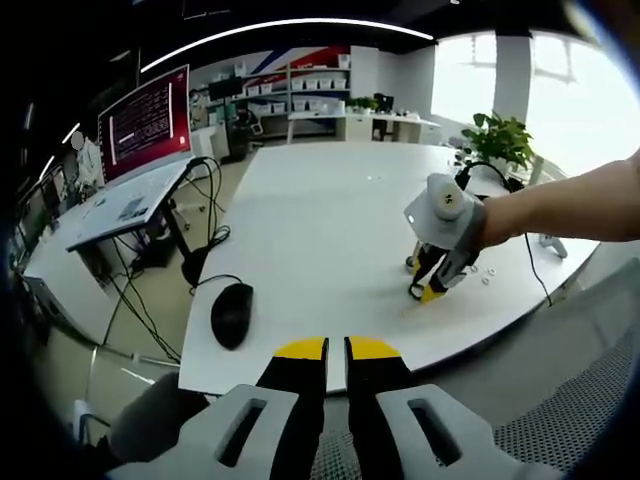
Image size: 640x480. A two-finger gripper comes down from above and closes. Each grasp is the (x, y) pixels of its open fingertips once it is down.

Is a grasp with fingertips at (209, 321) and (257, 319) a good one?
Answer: Yes

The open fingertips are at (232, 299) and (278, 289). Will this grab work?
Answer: No

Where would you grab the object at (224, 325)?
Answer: [[211, 335], [257, 312]]

